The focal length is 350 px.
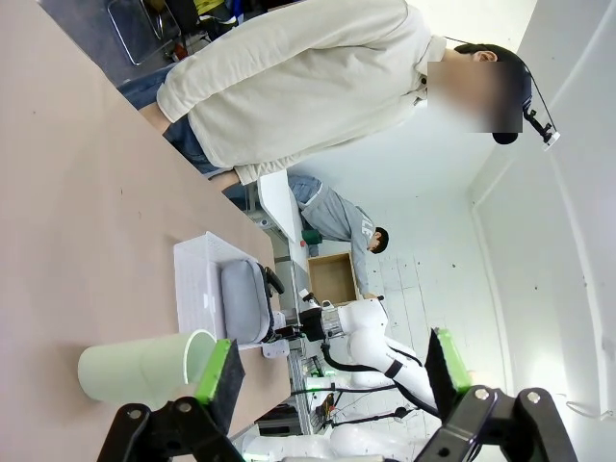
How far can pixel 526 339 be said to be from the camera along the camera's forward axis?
2.57 meters

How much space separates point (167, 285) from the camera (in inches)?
21.84

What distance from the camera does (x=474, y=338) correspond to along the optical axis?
122.86 inches

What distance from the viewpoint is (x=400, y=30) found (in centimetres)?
61.8

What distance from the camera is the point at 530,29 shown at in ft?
5.71

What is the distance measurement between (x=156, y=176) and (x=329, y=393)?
2.01 m

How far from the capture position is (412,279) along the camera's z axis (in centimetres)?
343.8

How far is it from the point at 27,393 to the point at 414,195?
376.1 centimetres

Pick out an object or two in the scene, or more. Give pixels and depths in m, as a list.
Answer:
- cup (145, 366): 0.294 m
- basket (195, 279): 0.568 m

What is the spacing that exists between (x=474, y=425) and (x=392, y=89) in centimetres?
76.8

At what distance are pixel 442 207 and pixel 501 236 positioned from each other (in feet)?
2.76

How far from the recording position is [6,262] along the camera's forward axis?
248mm

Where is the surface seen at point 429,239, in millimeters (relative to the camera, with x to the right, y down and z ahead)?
(1284, 29, 3535)

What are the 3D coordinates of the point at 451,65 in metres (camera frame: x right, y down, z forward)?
(0.333, -0.394, 0.694)

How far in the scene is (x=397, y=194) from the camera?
363.6 cm

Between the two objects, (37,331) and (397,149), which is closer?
(37,331)

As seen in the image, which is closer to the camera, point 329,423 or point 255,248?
point 255,248

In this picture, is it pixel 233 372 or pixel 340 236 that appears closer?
pixel 233 372
